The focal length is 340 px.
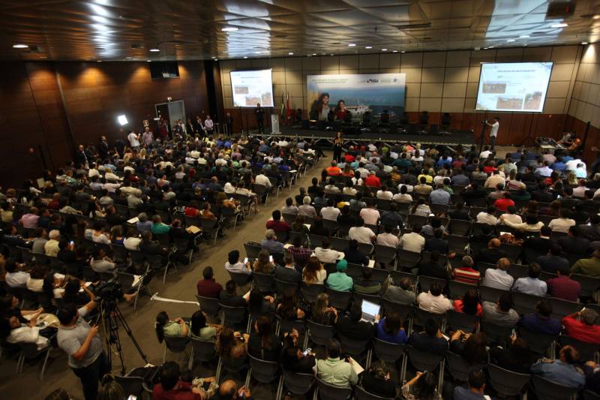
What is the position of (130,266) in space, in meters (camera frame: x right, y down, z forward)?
(-3.52, 1.37, 6.97)

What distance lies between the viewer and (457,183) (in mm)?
9633

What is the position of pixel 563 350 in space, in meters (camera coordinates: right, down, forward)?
(2.89, 1.65, 3.70)

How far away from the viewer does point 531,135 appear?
1677 centimetres

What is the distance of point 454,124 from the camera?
1817 centimetres

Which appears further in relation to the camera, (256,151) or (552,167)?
(256,151)

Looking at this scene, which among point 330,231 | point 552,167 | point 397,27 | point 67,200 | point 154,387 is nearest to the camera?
point 154,387

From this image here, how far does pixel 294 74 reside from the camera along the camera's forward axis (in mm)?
20953

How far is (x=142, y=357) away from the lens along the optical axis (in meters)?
5.15

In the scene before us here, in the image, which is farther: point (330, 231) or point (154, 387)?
point (330, 231)

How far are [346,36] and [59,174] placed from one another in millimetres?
10364

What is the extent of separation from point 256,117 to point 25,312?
17.0 meters

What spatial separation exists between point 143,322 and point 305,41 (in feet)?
25.1

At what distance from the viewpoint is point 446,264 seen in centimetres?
610

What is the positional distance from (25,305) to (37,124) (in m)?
10.0

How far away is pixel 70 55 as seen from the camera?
10.7 metres

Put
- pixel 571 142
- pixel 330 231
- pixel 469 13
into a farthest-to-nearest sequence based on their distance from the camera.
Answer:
pixel 571 142 > pixel 330 231 > pixel 469 13

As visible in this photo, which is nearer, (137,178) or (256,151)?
(137,178)

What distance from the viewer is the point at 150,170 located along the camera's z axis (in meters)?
10.6

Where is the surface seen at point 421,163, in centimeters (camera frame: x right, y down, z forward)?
(424, -129, 1179)

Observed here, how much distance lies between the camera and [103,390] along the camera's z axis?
3.18 meters

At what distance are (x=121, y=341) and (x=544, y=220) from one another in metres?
8.68

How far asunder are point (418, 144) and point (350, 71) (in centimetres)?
832
